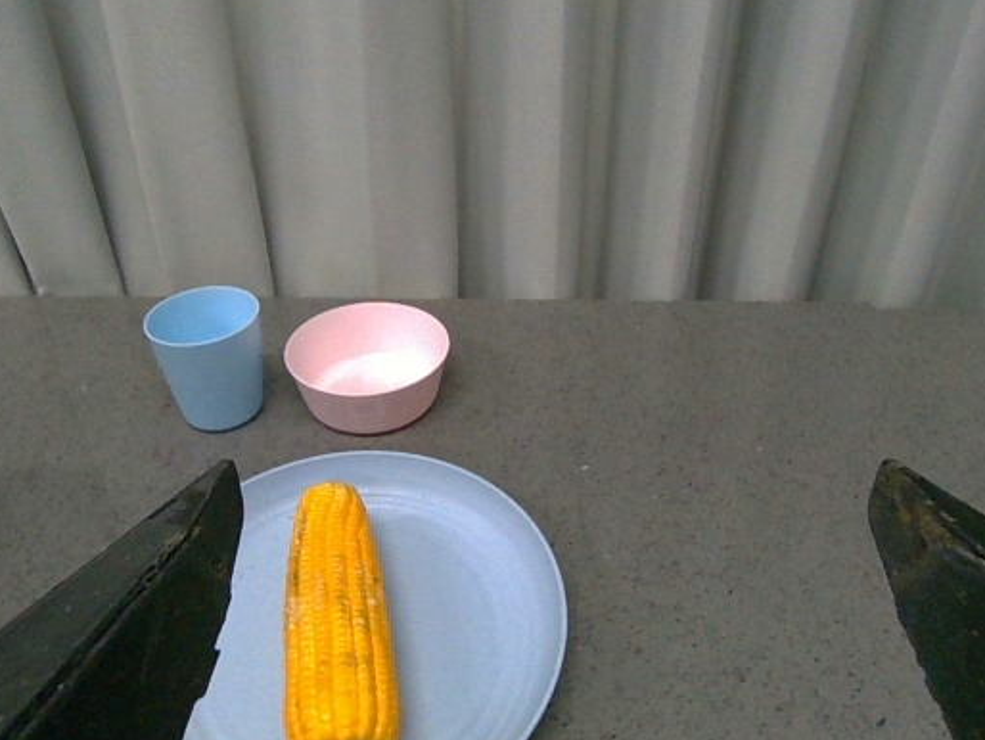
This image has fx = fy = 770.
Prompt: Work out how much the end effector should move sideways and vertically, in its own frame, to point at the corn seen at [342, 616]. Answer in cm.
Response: The gripper should go 7.1 cm to the left and 23.0 cm down.

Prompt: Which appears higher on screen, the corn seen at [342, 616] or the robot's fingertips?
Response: The robot's fingertips are higher in the picture.

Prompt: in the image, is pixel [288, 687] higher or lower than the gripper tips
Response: Pixel [288, 687] is lower in the image.

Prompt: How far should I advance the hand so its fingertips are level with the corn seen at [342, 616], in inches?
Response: It's 6.2 in.

